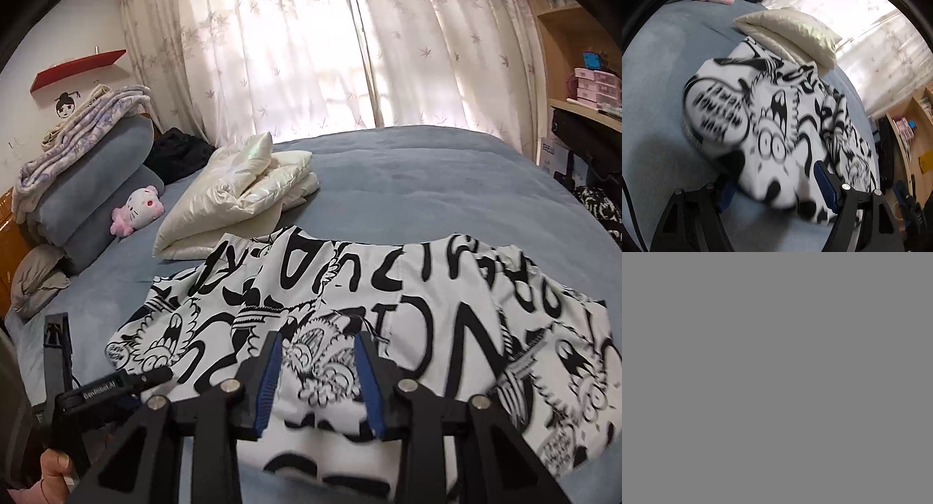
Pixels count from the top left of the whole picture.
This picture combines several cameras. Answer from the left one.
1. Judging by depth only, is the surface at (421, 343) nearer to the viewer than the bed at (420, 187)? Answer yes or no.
yes
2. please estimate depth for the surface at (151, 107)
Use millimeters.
1249 mm or so.
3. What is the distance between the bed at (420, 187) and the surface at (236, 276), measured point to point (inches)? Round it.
Around 16 in.
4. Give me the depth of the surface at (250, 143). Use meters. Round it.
Depth: 0.51 m.
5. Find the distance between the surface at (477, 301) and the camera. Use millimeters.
I'd estimate 205 mm.
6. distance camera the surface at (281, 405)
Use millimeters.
Roughly 181 mm from the viewpoint.
